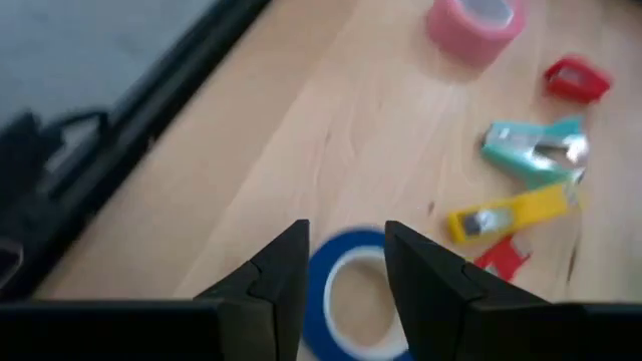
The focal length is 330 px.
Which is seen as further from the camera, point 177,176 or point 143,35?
point 143,35

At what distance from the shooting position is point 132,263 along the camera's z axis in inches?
5.54

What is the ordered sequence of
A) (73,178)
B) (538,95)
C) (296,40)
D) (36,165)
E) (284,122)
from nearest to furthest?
(36,165) → (73,178) → (284,122) → (296,40) → (538,95)

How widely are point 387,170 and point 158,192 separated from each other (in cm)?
11.9

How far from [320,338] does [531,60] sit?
244mm

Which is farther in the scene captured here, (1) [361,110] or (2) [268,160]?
(1) [361,110]

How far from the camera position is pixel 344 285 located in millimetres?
155

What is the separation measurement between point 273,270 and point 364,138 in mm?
130

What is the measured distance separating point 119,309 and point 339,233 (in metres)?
0.133

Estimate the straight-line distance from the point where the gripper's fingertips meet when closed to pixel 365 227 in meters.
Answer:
0.059

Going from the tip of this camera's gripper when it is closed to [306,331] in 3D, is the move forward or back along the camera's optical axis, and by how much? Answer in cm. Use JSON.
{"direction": "forward", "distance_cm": 3.1}

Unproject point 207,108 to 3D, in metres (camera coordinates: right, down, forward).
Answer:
(-0.061, -0.039, 0.176)

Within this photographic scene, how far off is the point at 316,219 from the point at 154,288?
0.078 meters

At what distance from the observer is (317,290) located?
0.484 ft

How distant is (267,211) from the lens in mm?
161

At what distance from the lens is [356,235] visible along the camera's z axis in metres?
0.161

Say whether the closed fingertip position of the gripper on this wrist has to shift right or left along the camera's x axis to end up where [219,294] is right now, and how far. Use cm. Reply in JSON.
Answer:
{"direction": "left", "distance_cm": 2.9}

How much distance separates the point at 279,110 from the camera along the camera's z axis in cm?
18.4

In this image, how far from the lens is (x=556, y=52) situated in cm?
24.9

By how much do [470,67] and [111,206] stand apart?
0.234 metres

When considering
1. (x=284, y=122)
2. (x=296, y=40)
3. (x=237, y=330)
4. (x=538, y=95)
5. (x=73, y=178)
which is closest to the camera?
(x=237, y=330)

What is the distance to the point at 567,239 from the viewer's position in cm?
18.8

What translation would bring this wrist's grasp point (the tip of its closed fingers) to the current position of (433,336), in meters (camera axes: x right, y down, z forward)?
(0.015, 0.016, -0.037)

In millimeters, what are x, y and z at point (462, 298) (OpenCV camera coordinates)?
(27, 22, 60)

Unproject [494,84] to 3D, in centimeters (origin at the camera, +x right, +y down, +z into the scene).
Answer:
(12.0, -6.6, 22.4)

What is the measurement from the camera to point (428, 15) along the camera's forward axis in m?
0.231

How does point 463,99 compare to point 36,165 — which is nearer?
point 36,165
